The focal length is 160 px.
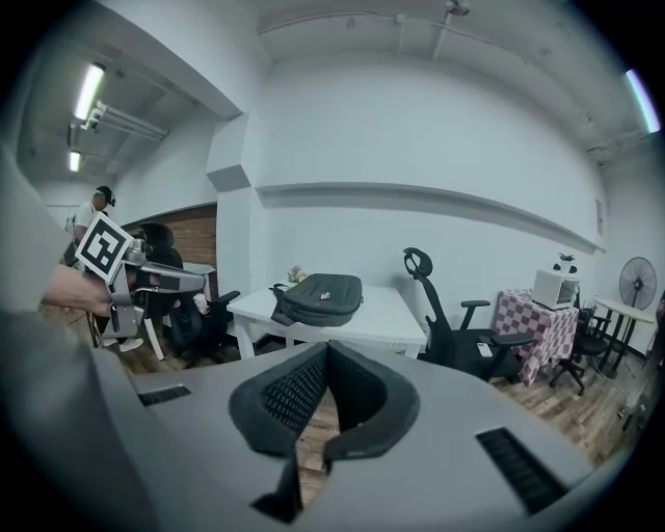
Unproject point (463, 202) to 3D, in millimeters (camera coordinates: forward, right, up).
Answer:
(1033, 1112, 517)

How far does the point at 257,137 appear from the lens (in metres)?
1.038

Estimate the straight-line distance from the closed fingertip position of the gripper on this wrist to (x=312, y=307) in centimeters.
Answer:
44.0

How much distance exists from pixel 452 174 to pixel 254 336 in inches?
83.42

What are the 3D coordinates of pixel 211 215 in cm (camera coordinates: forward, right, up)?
(143.7, -130.7, 52.9)

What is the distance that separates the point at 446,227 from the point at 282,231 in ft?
4.517

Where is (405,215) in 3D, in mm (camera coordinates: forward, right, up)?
(1136, 586, 379)

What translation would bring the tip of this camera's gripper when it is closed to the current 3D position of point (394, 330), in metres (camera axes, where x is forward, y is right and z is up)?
(0.402, 0.231, -0.184)

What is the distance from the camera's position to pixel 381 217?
1.170m

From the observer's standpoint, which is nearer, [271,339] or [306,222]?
[306,222]

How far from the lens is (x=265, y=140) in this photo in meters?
1.087

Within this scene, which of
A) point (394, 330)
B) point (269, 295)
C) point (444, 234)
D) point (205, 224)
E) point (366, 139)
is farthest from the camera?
point (205, 224)

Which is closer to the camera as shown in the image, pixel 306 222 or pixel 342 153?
pixel 342 153

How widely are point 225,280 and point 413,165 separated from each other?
5.849ft

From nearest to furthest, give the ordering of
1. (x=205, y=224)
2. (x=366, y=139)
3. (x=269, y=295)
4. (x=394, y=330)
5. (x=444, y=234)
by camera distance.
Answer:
(x=394, y=330) → (x=269, y=295) → (x=366, y=139) → (x=444, y=234) → (x=205, y=224)

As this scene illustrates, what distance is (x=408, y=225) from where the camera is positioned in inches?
44.98

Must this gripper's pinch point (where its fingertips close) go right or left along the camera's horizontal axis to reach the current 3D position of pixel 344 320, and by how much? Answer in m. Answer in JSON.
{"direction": "right", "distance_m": 0.055}

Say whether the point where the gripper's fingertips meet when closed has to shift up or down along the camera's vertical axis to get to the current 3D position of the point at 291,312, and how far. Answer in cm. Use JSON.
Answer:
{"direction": "down", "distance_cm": 12.0}

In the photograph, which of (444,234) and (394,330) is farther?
(444,234)

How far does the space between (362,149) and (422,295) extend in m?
1.240

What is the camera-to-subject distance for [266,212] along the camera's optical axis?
131.7cm

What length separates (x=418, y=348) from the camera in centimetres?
48.6

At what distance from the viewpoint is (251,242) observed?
3.952ft

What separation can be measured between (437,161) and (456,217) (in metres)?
0.475

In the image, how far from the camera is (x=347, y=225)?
4.006 feet

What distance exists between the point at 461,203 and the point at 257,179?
1.714m

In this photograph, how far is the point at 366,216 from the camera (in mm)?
1188
